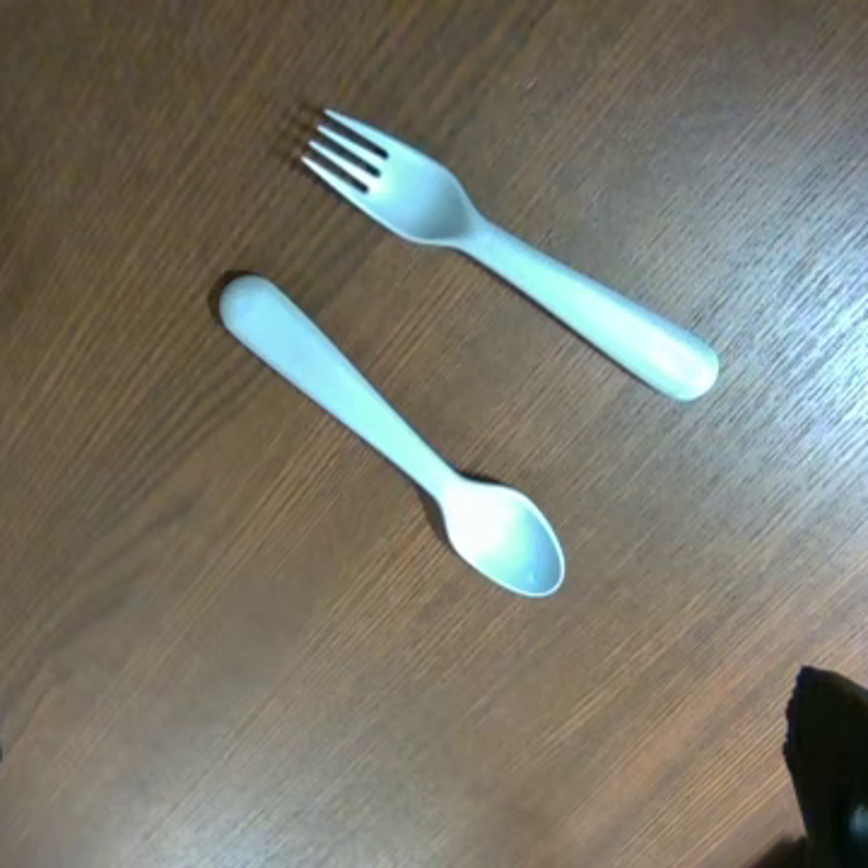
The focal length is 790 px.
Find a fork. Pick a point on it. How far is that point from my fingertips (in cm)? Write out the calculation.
Where the fingertips would meet: pixel (369, 718), depth: about 9.5 cm
Fork: pixel (403, 189), depth: about 25.1 cm
Forward = object depth - fingertip depth = 25.1 - 9.5 = 15.6 cm
Right of the fingertips: about 1.1 cm
Down from the fingertips: about -11.3 cm
Straight-line distance = sqrt(forward^2 + right^2 + down^2) = sqrt(15.6^2 + 1.1^2 + (-11.3)^2) = 19.3 cm
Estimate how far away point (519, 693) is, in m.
0.33
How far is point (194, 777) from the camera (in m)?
0.34
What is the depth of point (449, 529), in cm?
29.1
